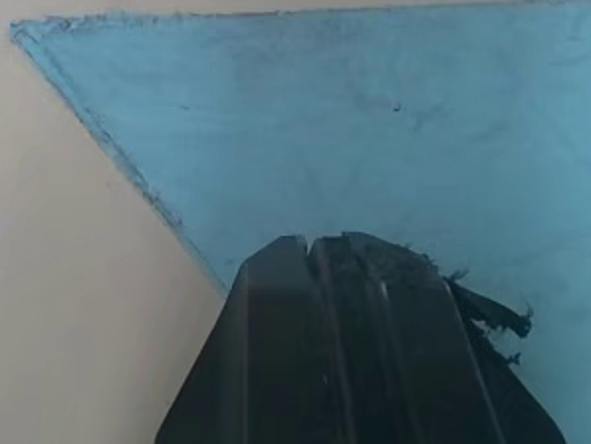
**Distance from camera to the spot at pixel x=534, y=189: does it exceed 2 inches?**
Yes.

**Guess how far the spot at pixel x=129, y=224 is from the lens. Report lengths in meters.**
I'd say 0.11 meters.

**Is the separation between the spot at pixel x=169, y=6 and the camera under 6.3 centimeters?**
No.

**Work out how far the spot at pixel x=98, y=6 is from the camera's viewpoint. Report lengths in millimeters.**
It's roughly 123 millimeters from the lens.

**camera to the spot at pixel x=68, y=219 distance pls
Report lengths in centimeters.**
Somewhere near 11 centimeters.

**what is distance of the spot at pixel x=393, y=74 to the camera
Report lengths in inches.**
It's 4 inches away.

